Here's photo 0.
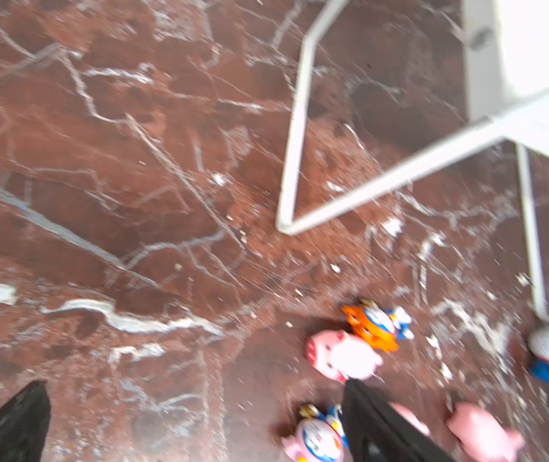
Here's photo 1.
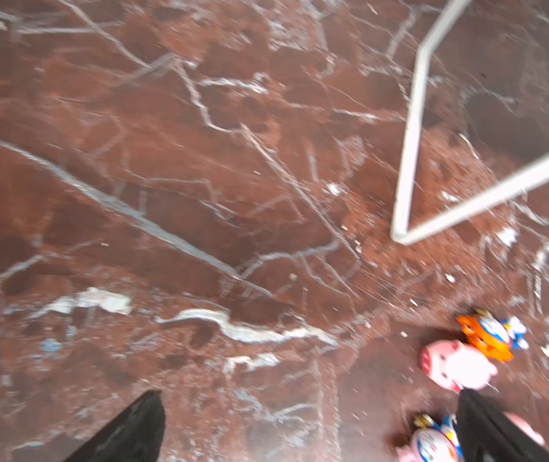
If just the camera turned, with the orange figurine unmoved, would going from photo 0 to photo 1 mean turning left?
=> Yes
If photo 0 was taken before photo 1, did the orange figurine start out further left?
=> Yes
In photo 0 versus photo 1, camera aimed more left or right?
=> Right
